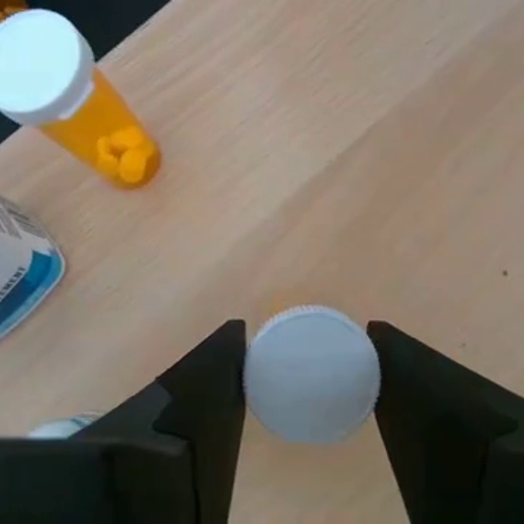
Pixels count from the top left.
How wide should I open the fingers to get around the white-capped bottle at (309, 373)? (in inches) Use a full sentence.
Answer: To fit around the white-capped bottle at (309, 373), the fingers should spread 1.0 inches.
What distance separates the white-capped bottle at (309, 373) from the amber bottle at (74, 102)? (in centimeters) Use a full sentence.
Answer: The amber bottle at (74, 102) lies at a distance from the white-capped bottle at (309, 373) of about 8.2 centimeters.
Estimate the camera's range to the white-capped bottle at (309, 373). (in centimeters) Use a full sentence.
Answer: In camera coordinates, the white-capped bottle at (309, 373) has a depth of 8.8 centimeters.
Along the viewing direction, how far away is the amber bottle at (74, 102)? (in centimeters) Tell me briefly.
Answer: The depth of the amber bottle at (74, 102) is 11.0 centimeters.
